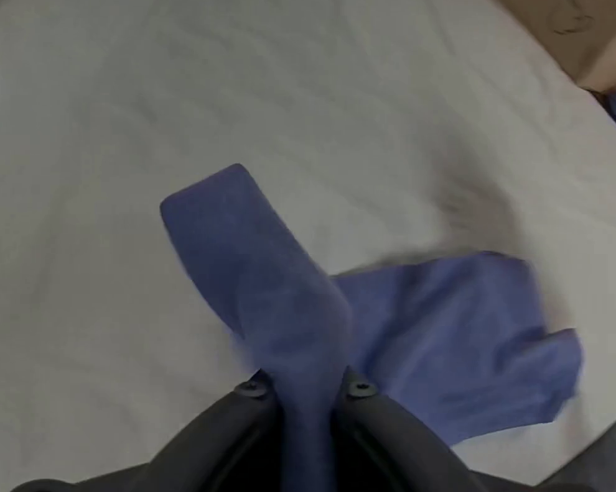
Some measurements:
1. Depth of the surface at x=531, y=27 from the viewer (inches)?
27.3 in
2. Depth of the surface at x=145, y=380 from the viewer (inches)?
9.2 in
3. Depth of the surface at x=138, y=369 from the viewer (inches)?
9.3 in
4. Depth of the surface at x=603, y=322 from the viewer (inches)?
12.9 in
5. Depth of the surface at x=284, y=384 from the viewer (inches)?
3.8 in
6. Depth of the surface at x=91, y=8 from the viewer (inches)?
16.6 in
7. What depth does the camera see the surface at x=483, y=179 at (inches)?
15.0 in
